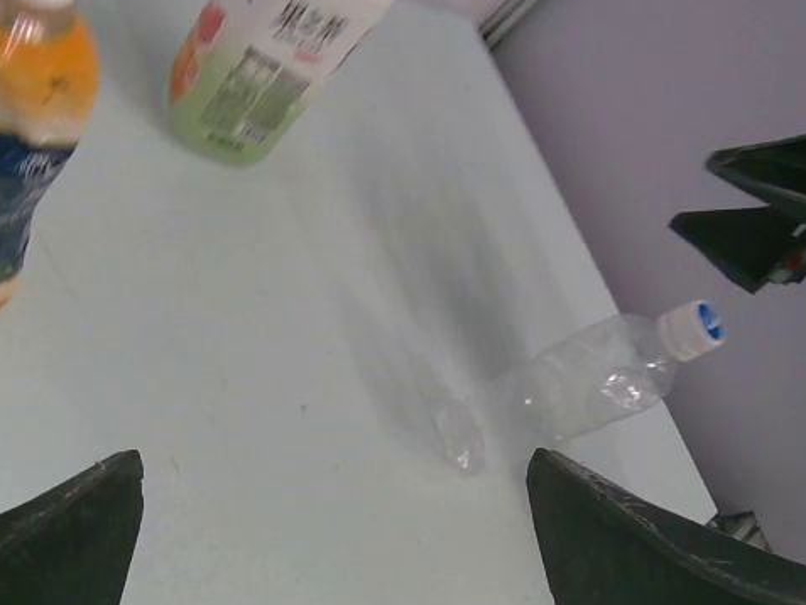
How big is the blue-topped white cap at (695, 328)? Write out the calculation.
Actual size ~ 3.5 cm
Opposite edges: (664, 344), (718, 317)
Size in pixels = sqrt((718 - 664)**2 + (344 - 317)**2) = 60 px
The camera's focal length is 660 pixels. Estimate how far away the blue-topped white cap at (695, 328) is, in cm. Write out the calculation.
Depth = focal length * actual size / size in pixels = 660 * 3.5 / 60 = 38.5 cm
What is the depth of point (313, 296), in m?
0.501
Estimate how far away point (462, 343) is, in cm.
59.0
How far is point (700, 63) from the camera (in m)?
0.759
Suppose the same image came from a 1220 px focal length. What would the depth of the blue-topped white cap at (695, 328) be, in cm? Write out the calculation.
Depth = focal length * actual size / size in pixels = 1220 * 3.5 / 60 = 71.2 cm
